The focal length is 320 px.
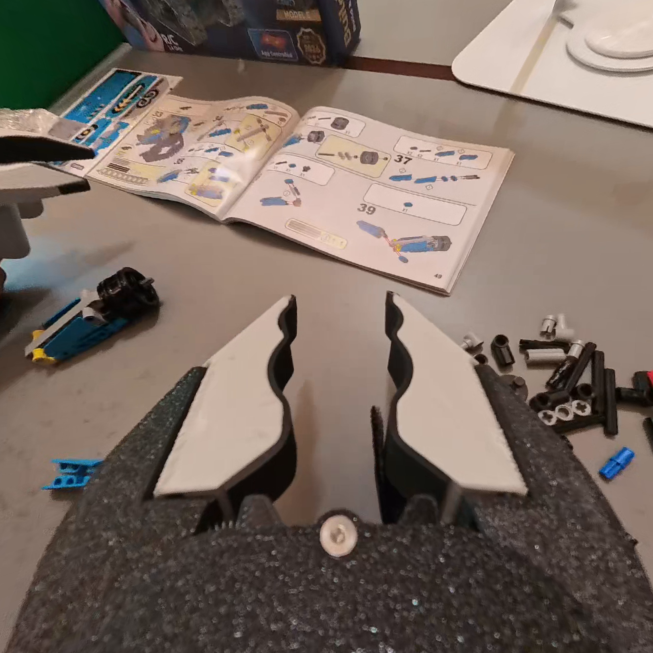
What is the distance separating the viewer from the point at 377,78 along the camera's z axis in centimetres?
30.0

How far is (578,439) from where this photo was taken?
0.142 m

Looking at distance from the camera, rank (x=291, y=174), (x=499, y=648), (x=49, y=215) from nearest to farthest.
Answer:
(x=499, y=648) < (x=291, y=174) < (x=49, y=215)

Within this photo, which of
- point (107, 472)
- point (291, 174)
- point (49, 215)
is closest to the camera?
point (107, 472)

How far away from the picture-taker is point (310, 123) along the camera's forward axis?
26.8 centimetres

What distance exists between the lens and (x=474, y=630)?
40 millimetres

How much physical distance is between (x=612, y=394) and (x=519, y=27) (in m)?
0.328

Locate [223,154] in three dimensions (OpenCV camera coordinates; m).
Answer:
(-0.084, -0.144, 0.276)

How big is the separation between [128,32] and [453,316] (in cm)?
54.1

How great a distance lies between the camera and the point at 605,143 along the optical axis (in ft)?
0.685

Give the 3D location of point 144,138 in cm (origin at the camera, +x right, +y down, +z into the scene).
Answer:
(-18.3, -19.0, 34.0)

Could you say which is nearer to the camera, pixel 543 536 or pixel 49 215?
pixel 543 536

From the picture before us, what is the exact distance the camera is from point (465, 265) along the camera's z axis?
19.6cm

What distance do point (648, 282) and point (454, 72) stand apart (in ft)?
0.757

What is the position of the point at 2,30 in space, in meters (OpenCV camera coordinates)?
(-0.347, -0.319, 0.372)

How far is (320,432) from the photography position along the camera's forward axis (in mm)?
173

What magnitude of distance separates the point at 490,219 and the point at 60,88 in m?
0.552

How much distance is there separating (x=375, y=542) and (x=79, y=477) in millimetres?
212

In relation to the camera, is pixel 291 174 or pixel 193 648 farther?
pixel 291 174

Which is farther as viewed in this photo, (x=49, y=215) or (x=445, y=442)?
(x=49, y=215)

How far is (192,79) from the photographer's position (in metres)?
0.377

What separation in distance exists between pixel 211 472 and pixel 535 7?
44.2cm

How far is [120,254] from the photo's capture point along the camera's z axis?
0.905 ft
